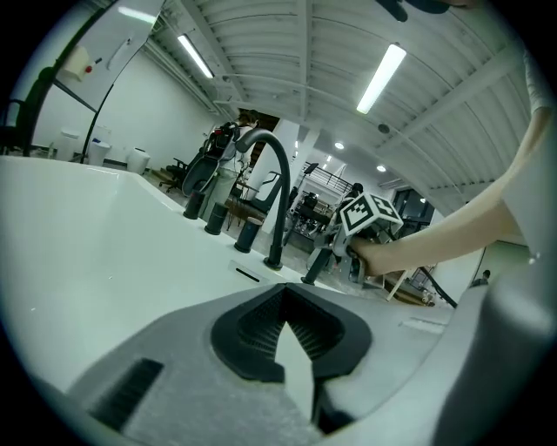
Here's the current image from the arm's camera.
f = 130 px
does pixel <238, 168> sit closer to the lens than pixel <177, 190> does
Return a boolean.
Answer:
true
Which object lies further away from the lens, pixel <171, 142> or pixel <349, 111>?
Answer:
pixel <171, 142>
What's the length of the vector from pixel <312, 131> to pixel <238, 168> in m?
Answer:
2.19 meters
is pixel <266, 199> closer than 2 meters to the camera
Return a boolean.
Answer:
false
Please compare pixel <312, 131> and pixel <325, 280> and say which is nearer to the camera.
Answer:
pixel <325, 280>
